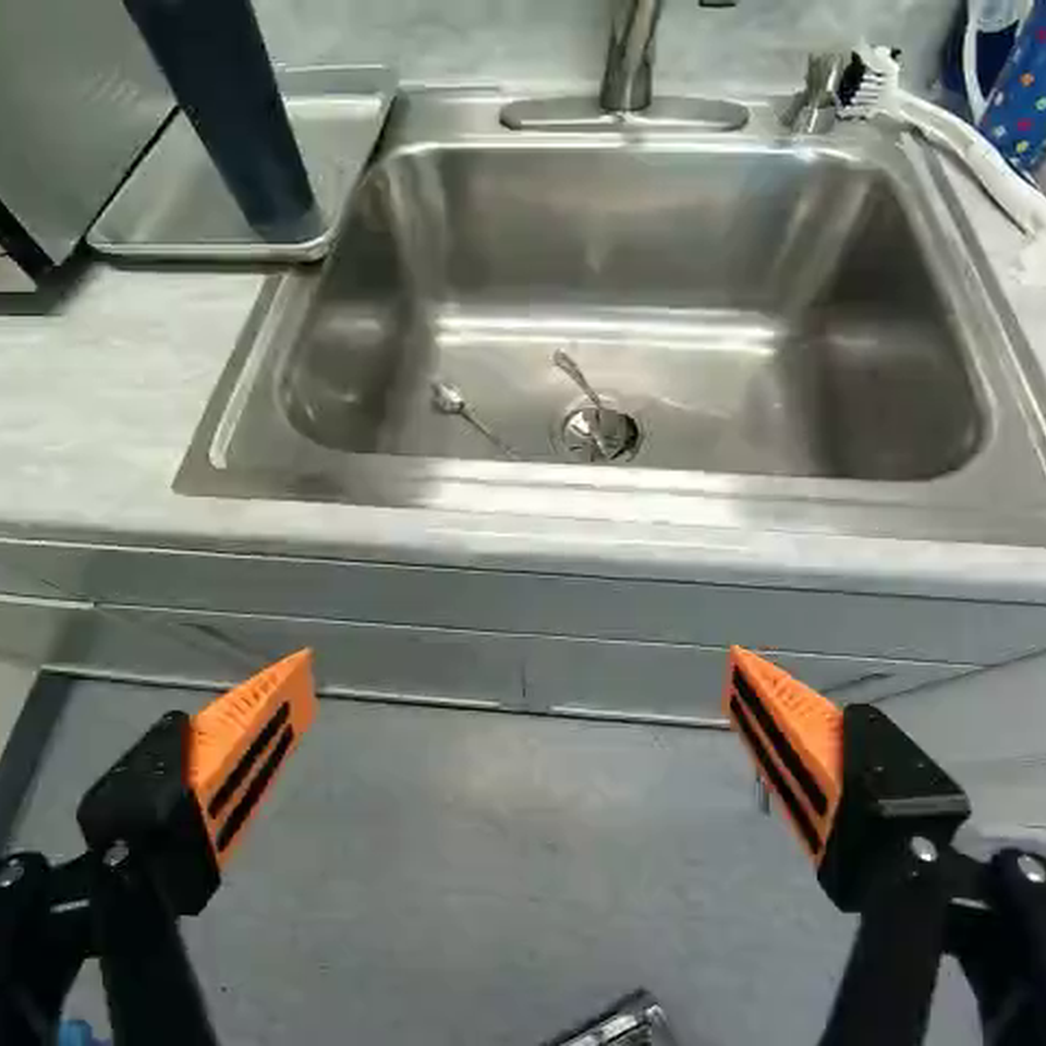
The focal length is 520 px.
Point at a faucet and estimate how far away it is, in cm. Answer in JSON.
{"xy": [630, 57], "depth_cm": 48.7}
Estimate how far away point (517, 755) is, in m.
1.110
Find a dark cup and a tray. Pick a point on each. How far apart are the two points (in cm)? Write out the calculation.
Dark cup: at (240, 112), depth ≈ 41.4 cm
Tray: at (144, 212), depth ≈ 51.0 cm
Offset in the image plane ≈ 14.7 cm
Depth offset = 51.0 - 41.4 = 9.6 cm
Total distance = √(offset in the image plane² + depth offset²) = √(14.7² + 9.6²) = 17.6 cm
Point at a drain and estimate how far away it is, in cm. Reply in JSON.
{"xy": [604, 439], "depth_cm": 64.1}
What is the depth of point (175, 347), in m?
0.433
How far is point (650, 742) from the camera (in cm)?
111.0
